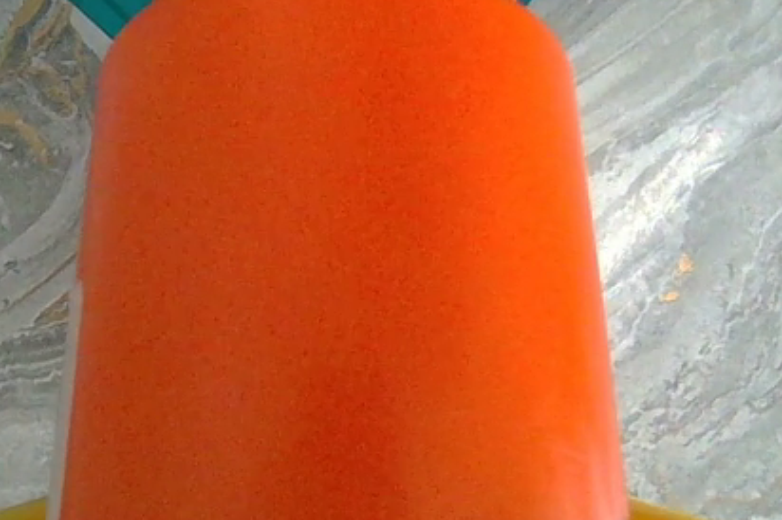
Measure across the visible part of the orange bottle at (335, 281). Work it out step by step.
True size ~ 4.9 cm
Endpoints: (80, 281), (598, 281)
Apparent size = 598 - 80 = 518 px
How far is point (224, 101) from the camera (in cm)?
6.4
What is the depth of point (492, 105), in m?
0.067
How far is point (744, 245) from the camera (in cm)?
16.3
